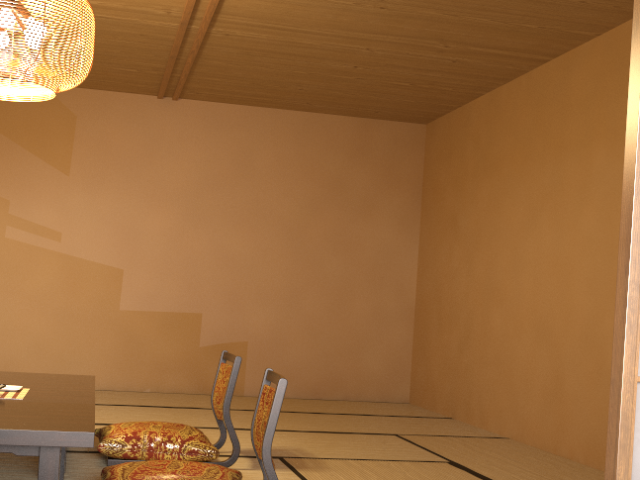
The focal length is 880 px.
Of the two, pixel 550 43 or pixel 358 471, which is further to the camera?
pixel 550 43

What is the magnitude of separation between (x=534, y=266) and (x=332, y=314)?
2.31 metres

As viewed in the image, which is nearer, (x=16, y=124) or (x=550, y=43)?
(x=550, y=43)

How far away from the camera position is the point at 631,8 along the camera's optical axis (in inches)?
193

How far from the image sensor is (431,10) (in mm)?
5059

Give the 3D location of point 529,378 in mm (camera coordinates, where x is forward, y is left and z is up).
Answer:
(5768, -1364, -905)

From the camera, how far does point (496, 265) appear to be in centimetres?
640

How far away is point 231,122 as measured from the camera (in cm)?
758

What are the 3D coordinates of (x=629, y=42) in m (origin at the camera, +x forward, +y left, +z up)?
(5.06, -1.70, 1.08)

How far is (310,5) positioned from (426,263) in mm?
3220

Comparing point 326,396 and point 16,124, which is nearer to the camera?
point 16,124

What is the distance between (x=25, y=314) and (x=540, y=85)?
14.2ft

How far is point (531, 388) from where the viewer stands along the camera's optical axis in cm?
573

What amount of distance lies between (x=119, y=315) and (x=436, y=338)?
105 inches

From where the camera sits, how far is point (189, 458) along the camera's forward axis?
405 cm

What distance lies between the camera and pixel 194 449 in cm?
405

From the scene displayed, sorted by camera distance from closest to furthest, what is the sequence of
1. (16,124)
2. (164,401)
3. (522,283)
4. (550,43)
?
(550,43) < (522,283) < (164,401) < (16,124)

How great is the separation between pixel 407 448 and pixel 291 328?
8.50 ft

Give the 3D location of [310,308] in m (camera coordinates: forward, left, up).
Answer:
(7.66, 0.09, -0.60)

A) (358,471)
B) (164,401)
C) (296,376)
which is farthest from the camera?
(296,376)

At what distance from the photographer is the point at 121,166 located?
24.0 ft

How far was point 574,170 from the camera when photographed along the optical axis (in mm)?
5488

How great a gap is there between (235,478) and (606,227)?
282cm
